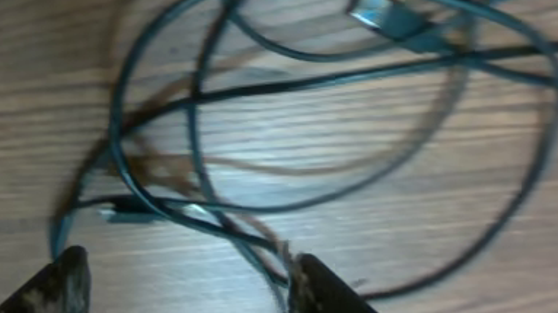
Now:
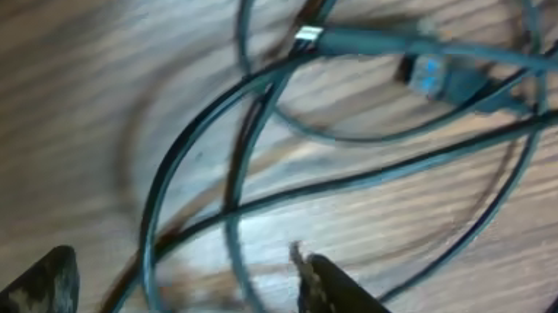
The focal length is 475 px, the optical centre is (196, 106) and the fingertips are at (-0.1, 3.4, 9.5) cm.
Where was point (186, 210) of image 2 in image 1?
[158, 96]
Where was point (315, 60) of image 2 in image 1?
out of view
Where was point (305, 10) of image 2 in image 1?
out of view
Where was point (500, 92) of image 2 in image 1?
[434, 34]
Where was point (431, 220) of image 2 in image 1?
[369, 145]
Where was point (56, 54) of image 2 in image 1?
out of view
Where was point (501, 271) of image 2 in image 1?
[428, 205]
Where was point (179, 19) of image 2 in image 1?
out of view
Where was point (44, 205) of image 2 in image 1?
[42, 70]
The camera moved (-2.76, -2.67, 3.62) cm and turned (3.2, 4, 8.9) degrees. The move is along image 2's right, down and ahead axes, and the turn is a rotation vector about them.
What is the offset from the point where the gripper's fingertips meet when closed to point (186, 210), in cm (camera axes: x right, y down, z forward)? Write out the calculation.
Match in image 1: (158, 96)
Lens distortion: small
Without the rotation = (158, 96) rotated by (-3.2, -4, -8.9) degrees = (125, 131)
Parallax in y = 131 - 210 = -79 px
Pixels from centre = 131 - 106 = 25 px
Depth = (focal length * move down - pixels from centre * move ahead) / parallax = (475 * (-2.67) - 25 * 3.62) / (-79) = (-1268.25 - 90.5) / (-79) = -1358.75 / (-79) = 17.2 cm
Right of the camera = (x - centre x) * depth / focal length = (186 - 196) * 17.2 / 475 = -0.4 cm
Down from the camera = (y - centre y) * depth / focal length = (210 - 106) * 17.2 / 475 = 3.8 cm
From the fingertips = (right, down, depth) - fingertips = (-0.4, 3.8, 17.2) - (-0.1, 3.4, 9.5) = (-0.3, 0.4, 7.7) cm
Between the fingers? no
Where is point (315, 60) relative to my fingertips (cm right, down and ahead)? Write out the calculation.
Match in image 1: out of view, so can't triangulate
Depth by eye ≈ 15.7 cm
Right of the camera = (x - centre x) * depth / focal length = (315 - 196) * 15.7 / 475 = 3.9 cm
Down from the camera = (y - centre y) * depth / focal length = (60 - 106) * 15.7 / 475 = -1.5 cm
From the fingertips = (right, down, depth) - fingertips = (3.9, -1.5, 15.7) - (-0.1, 3.4, 9.5) = (4.0, -4.9, 6.2) cm
Between the fingers? no
